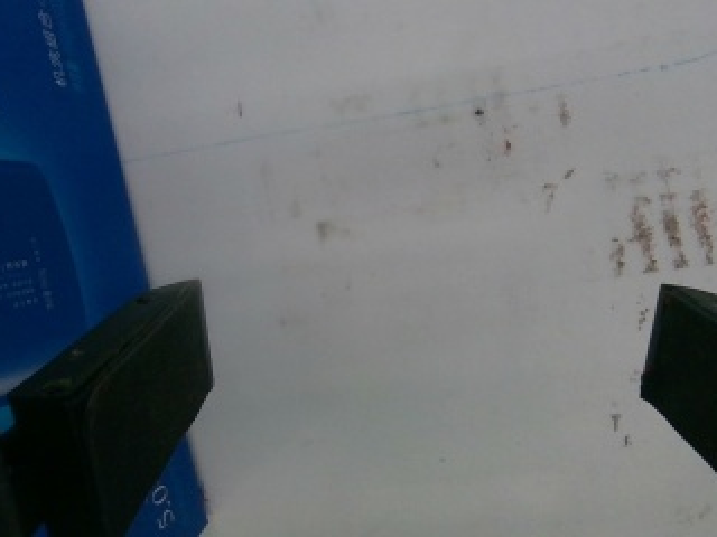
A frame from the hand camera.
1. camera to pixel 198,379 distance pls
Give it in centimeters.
9.6cm
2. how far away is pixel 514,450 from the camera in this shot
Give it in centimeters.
20.3cm
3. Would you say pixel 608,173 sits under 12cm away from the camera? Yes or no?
no
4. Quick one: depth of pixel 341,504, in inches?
8.5in
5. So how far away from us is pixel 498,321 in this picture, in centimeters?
19.6cm
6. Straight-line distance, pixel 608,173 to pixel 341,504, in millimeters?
179mm
